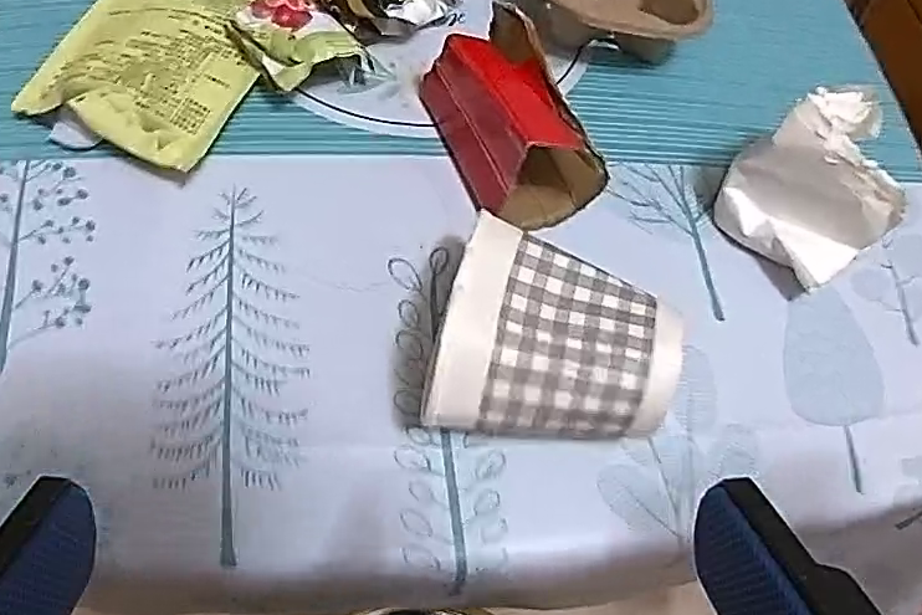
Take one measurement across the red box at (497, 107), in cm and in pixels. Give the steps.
True size ≈ 9.4 cm
Edges: (458, 34), (559, 222)
Apparent size = sqrt((559 - 458)^2 + (222 - 34)^2) = 213 px
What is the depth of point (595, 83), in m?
0.38
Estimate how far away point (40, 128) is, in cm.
34.1
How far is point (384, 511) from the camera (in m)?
0.27
